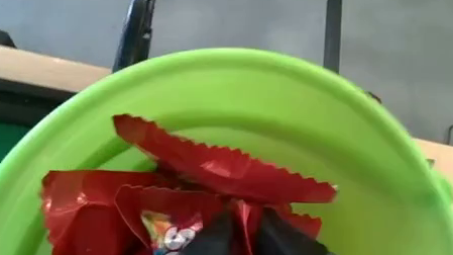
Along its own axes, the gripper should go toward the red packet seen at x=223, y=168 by 8 millimetres to the left and 20 millimetres up.
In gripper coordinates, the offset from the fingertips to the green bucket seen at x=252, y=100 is 2 millimetres to the right, 37 millimetres up and 18 millimetres forward.
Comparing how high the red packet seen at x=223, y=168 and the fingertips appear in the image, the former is higher.
